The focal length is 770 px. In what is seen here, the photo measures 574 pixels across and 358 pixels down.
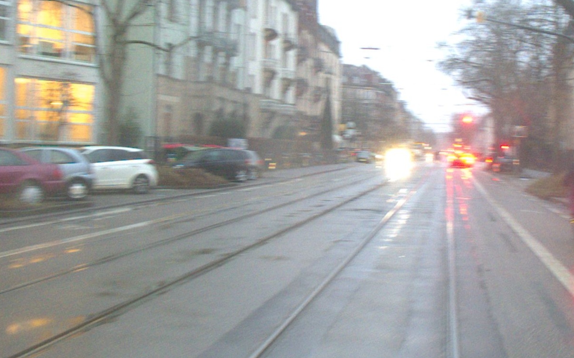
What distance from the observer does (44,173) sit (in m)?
18.8

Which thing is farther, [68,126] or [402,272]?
[68,126]

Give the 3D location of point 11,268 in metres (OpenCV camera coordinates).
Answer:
(-3.30, 1.02, 9.40)

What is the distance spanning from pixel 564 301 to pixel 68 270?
559 cm

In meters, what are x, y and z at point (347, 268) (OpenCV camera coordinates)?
(0.77, 1.09, 9.86)

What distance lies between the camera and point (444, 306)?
7.81 meters

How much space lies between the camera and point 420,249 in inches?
482

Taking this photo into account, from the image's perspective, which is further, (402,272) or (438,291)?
(402,272)

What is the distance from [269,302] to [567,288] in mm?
3654

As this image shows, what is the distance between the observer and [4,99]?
1212 inches

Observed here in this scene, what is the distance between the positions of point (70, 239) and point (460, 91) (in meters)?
68.5

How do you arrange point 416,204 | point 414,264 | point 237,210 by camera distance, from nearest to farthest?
point 414,264 < point 237,210 < point 416,204

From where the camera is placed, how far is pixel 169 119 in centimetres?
4852

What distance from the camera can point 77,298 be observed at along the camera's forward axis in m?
7.61

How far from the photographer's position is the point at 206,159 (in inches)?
1337

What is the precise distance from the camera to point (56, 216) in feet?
53.9

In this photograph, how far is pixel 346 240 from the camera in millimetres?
12990

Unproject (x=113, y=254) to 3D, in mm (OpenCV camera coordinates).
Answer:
(-2336, 964, 10518)

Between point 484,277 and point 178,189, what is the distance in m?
19.0

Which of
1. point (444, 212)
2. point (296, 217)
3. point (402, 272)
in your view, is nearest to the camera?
point (402, 272)

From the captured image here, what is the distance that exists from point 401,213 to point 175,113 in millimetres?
31960

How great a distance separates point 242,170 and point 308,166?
2408 cm

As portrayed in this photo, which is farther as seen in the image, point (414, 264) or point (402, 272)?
point (414, 264)
